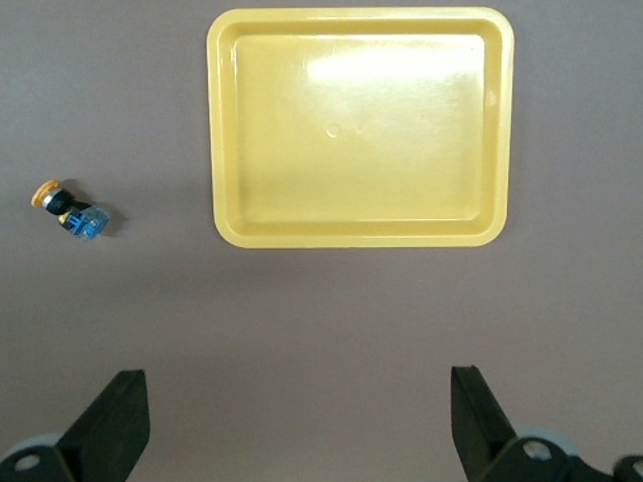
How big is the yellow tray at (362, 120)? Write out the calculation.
Physical size ≈ 33.2 cm
Opposite edges: (211, 128), (510, 126)
Apparent size = sqrt((510 - 211)^2 + (128 - 126)^2) = 299 px
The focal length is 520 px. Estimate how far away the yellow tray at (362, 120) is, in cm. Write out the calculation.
Distance = focal length * physical size / apparent size = 520 * 33.2 / 299 = 57.7 cm
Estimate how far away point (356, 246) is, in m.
0.590
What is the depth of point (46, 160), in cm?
60.8
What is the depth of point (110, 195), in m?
0.614
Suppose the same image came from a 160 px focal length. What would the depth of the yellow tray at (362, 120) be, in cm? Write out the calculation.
Distance = focal length * physical size / apparent size = 160 * 33.2 / 299 = 17.8 cm
